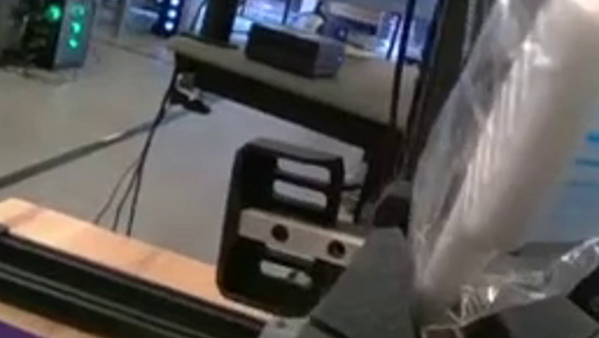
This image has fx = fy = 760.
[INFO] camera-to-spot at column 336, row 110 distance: 1.00 m.
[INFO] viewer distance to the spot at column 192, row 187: 3.36 m.
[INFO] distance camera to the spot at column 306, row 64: 1.06 m.
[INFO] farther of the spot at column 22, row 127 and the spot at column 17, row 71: The spot at column 17, row 71.
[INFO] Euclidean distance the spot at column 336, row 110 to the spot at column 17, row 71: 3.90 m.
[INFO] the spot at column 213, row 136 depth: 4.15 m.
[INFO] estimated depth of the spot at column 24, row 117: 3.77 m.
